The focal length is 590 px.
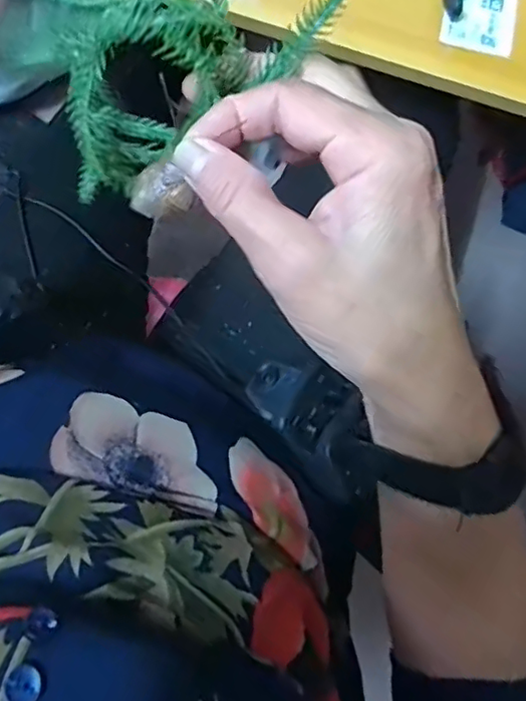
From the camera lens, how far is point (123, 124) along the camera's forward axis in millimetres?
218

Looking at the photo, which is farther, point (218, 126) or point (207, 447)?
point (207, 447)

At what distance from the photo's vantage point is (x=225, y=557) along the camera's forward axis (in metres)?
0.30

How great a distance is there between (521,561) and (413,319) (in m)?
0.12

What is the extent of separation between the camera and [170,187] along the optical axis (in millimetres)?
209

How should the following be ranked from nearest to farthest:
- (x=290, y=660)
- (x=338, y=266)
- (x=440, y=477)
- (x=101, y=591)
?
1. (x=338, y=266)
2. (x=440, y=477)
3. (x=101, y=591)
4. (x=290, y=660)

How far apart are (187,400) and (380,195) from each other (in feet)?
0.76

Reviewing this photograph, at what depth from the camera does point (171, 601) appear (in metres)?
0.27

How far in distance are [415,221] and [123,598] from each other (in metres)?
0.19

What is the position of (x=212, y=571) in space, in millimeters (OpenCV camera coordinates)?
(-25, 100, 291)

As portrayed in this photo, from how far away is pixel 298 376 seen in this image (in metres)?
0.25

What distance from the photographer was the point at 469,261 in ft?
3.08

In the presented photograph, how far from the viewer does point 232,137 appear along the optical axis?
19.8 centimetres

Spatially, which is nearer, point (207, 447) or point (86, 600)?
point (86, 600)

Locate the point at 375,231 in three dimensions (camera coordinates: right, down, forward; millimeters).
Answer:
(34, -37, 177)

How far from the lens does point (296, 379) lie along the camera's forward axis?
0.810ft

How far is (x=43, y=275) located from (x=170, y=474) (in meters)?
0.20

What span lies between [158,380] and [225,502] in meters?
0.10

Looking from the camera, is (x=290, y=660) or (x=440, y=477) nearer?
(x=440, y=477)

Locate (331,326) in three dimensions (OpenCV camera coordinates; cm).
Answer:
(2.1, -0.8, 18.7)

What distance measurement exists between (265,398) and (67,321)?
0.24 meters

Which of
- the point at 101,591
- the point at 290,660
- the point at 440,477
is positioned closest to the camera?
the point at 440,477

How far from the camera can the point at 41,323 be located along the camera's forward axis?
42.2 centimetres
